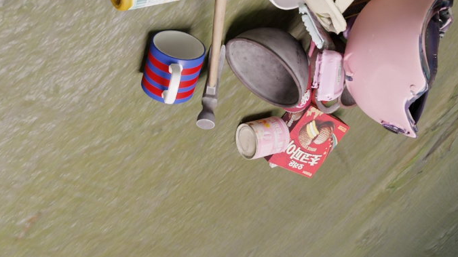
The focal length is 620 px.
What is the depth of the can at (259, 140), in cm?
112.5
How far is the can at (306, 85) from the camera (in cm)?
108.1
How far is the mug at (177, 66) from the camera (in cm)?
85.9
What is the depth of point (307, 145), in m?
1.212
